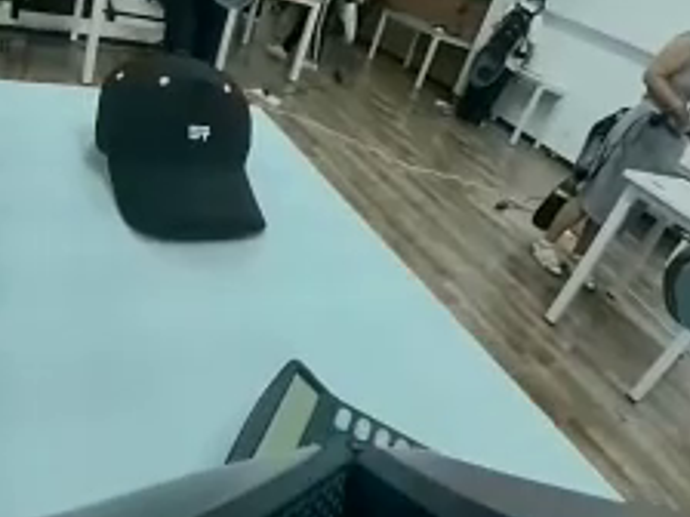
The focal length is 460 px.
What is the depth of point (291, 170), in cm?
62.3
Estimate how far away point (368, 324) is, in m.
0.412
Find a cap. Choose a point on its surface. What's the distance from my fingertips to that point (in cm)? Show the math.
Where the fingertips would meet: at (385, 438), depth ≈ 11.0 cm
Cap: at (177, 149), depth ≈ 45.5 cm
Ahead = object depth - fingertip depth = 45.5 - 11.0 = 34.5 cm
Right of the fingertips ≈ -18.8 cm
Down from the fingertips ≈ -13.1 cm
Total distance = √(ahead² + right² + down²) = √(34.5² + (-18.8)² + (-13.1)²) = 41.4 cm
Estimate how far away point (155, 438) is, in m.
0.253
